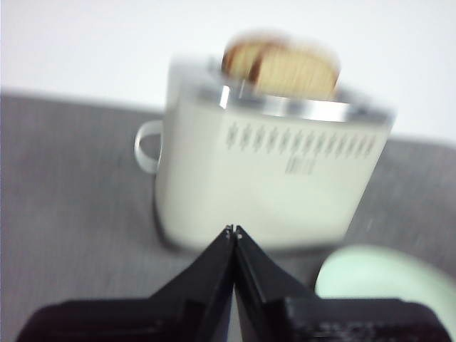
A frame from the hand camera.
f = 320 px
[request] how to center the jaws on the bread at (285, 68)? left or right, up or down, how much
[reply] 0.05 m right; 0.05 m up
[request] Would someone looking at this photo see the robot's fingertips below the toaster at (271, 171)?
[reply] yes
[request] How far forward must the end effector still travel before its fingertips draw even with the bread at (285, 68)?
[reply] ~0.23 m
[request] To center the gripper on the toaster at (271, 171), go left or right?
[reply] right
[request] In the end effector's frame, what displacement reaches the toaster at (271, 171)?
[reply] 0.04 m right; 0.04 m down; 0.19 m forward
